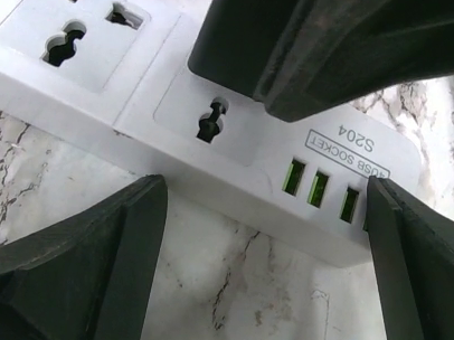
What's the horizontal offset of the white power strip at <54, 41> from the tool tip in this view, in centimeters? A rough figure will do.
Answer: Left by 6 centimeters
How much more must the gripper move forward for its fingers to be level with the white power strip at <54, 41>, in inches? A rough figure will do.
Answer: 1 inch
